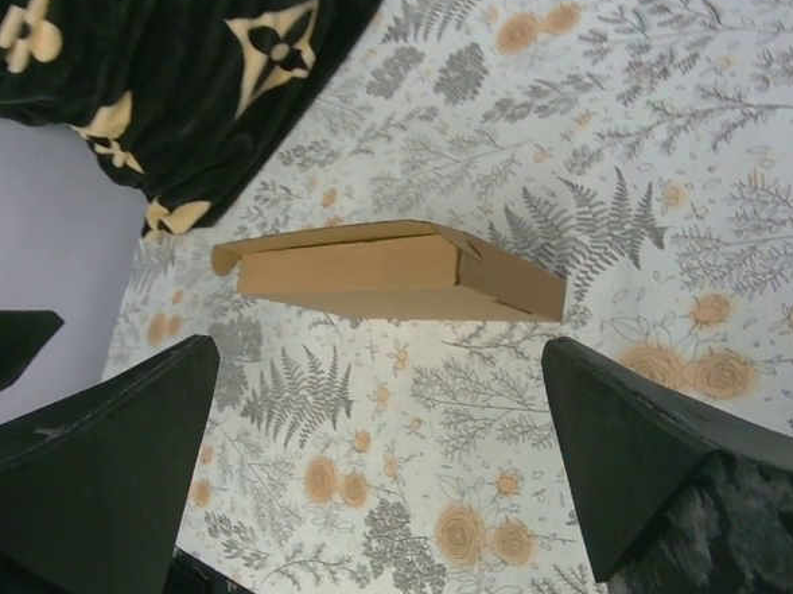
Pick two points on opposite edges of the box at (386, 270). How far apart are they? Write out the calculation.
Physical size ~ 24.2 cm
Edges: (213, 268), (548, 272)
Size in pixels = sqrt((548 - 213)**2 + (272 - 268)**2) = 335 px
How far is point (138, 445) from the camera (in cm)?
10.3
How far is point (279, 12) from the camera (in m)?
0.647
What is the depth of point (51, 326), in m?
0.396
